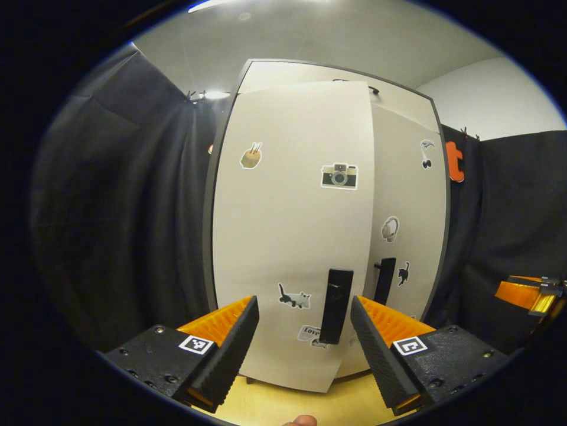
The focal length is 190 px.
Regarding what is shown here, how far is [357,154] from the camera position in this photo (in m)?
0.235

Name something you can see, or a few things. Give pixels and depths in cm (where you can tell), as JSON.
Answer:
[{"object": "shoe cabinet", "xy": [307, 74], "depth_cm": 32.9}, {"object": "black cloth wall", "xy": [123, 207]}, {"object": "cat sticker", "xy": [294, 297], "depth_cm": 25.3}]

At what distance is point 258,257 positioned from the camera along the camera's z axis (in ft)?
0.890

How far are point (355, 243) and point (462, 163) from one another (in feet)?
3.523

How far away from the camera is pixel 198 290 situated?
2.490 feet

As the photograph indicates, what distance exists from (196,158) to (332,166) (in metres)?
0.761

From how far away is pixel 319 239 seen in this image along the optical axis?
247mm

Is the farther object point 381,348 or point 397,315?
point 397,315

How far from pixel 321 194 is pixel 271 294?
0.598ft

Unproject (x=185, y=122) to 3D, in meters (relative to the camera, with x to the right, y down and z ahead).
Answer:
(-0.503, -0.501, 0.753)

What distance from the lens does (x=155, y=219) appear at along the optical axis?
2.231ft

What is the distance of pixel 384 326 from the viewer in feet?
0.280

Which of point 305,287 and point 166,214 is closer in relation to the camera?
point 305,287

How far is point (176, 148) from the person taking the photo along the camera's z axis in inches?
29.30

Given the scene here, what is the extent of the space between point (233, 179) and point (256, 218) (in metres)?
0.080

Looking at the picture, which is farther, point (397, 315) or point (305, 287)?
point (305, 287)

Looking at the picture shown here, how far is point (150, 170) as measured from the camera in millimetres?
612

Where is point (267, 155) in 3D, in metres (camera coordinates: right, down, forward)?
(-0.026, -0.099, 0.275)
